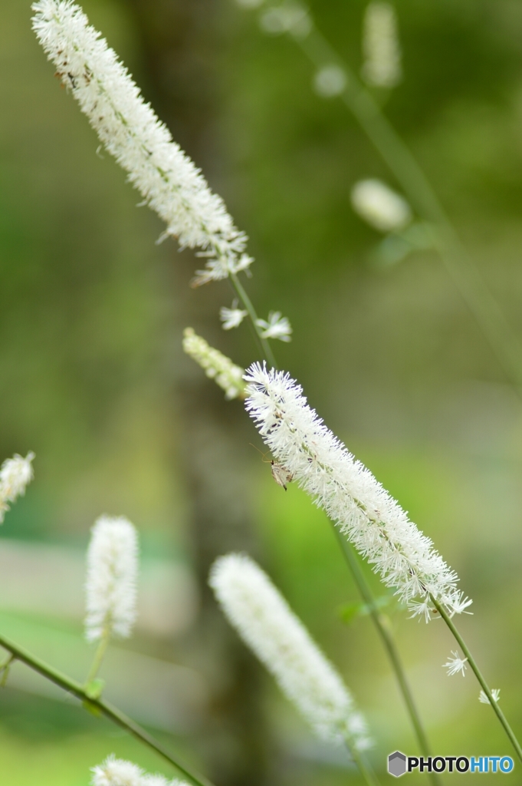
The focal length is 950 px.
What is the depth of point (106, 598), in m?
0.450
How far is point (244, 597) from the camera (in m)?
0.498
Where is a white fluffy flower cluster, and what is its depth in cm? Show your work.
Position in the image: (349, 493)
Opposite edges: (247, 370), (452, 613)
Size in pixels = sqrt((452 - 247)**2 + (613 - 370)**2) = 318 px
True size ~ 11.5 cm
Depth = focal length * true size / size in pixels = 950 * 11.5 / 318 = 34.4 cm
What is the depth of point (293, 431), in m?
0.337
